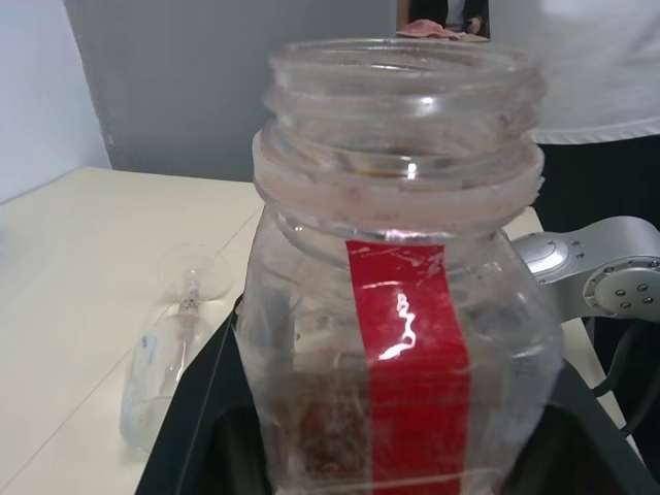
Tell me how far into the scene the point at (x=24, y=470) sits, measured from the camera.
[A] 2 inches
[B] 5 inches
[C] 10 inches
C
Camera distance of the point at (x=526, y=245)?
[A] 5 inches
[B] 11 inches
B
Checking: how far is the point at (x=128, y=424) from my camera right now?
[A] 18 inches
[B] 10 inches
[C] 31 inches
B
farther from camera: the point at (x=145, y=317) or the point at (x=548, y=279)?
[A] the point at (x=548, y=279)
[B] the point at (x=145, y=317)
B
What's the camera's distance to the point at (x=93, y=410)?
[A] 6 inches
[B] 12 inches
B
